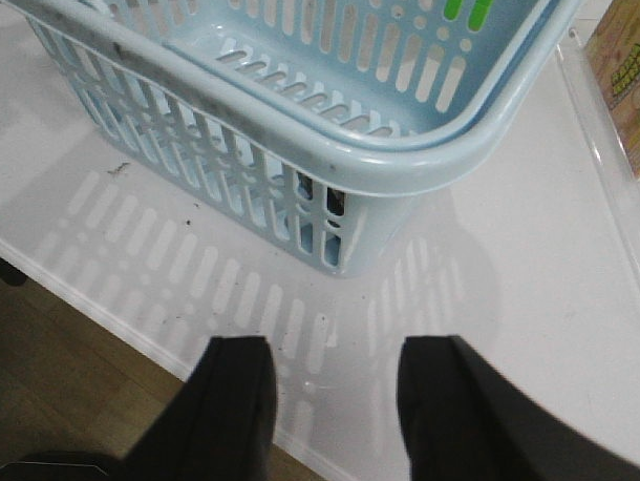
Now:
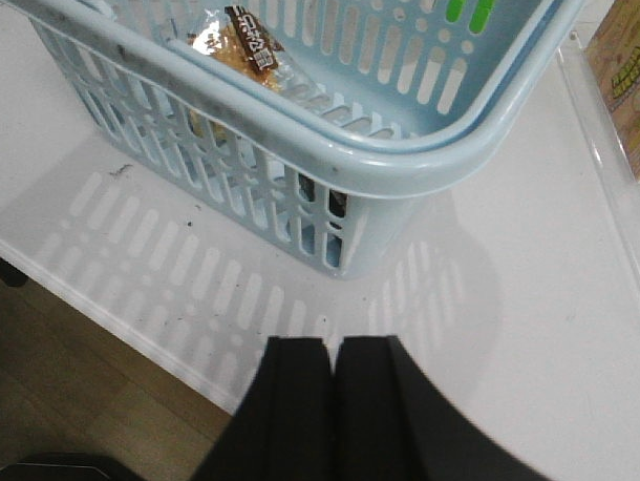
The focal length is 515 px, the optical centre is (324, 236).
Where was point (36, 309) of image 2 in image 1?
[35, 308]
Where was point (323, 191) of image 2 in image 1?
[321, 189]
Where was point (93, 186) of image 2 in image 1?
[91, 185]
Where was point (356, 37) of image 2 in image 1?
[354, 34]
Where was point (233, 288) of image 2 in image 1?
[232, 287]
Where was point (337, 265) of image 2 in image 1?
[336, 263]
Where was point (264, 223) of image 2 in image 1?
[263, 221]
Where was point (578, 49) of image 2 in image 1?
[577, 47]
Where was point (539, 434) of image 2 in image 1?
hidden
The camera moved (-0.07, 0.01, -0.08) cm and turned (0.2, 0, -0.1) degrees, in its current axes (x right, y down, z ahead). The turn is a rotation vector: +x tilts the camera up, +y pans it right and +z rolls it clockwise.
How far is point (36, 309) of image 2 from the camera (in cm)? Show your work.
Match in image 1: (35, 308)
Lens distortion: small
Corrected for the turn = (35, 308) rotated by (-0.2, 0, 0.1) degrees = (35, 309)
Parallax in x = 35 - 36 = -1 px, too small to triangulate
Estimated depth ≈ 113.1 cm
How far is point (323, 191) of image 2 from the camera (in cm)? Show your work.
Match in image 1: (321, 189)
Lens distortion: small
Corrected for the turn = (321, 189) rotated by (-0.2, 0, 0.1) degrees = (321, 191)
Parallax in x = 321 - 323 = -2 px, too small to triangulate
Estimated depth ≈ 26.7 cm
